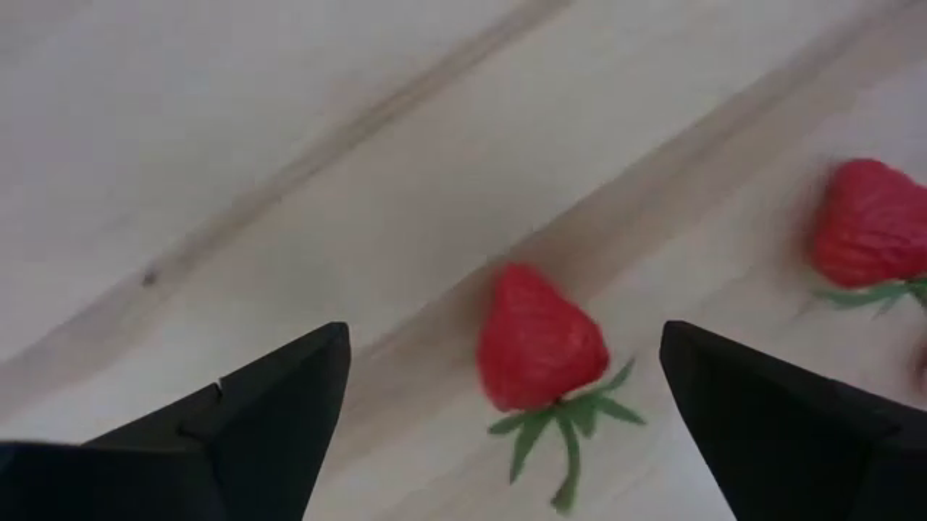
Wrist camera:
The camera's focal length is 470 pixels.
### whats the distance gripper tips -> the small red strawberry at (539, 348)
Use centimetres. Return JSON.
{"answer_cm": 1.1}

